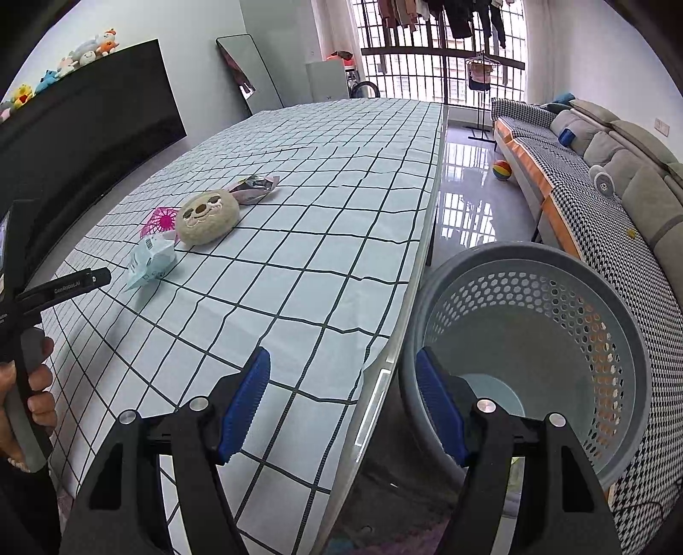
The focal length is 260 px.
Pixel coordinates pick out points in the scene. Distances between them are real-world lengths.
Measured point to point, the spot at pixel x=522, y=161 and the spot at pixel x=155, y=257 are 175.6 centimetres apart.
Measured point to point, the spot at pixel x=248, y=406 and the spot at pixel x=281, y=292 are 12.1 centimetres apart.
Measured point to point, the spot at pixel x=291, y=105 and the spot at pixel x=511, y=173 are 201.2 centimetres apart.
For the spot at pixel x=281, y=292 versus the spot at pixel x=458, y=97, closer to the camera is the spot at pixel x=281, y=292.
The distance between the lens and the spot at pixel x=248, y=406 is 8.5 centimetres.
